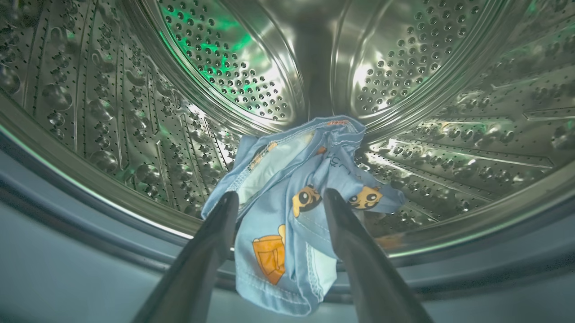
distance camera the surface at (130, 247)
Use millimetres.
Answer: Approximately 160 mm
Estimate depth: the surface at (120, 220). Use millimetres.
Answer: Approximately 159 mm
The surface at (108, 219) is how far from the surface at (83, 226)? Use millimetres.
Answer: Approximately 15 mm
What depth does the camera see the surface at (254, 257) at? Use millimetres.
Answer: Approximately 135 mm
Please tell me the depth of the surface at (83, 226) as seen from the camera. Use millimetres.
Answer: Approximately 146 mm
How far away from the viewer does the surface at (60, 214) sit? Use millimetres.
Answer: Approximately 138 mm
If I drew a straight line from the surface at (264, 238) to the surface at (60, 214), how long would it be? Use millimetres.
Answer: Approximately 135 mm
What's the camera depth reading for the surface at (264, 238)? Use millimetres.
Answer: Approximately 138 mm
